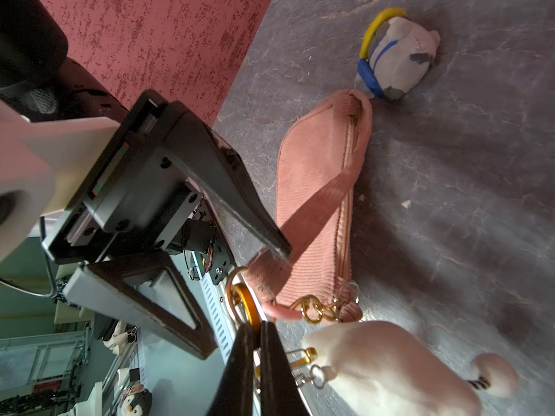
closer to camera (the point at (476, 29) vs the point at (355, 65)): the point at (476, 29)
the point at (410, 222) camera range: 25.6 centimeters
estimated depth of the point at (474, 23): 25.2 centimeters
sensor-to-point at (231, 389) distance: 6.4 centimeters
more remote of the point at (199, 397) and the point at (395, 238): the point at (199, 397)
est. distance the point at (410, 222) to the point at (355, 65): 22.2 centimeters
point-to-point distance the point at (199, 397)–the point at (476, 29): 63.6 centimeters
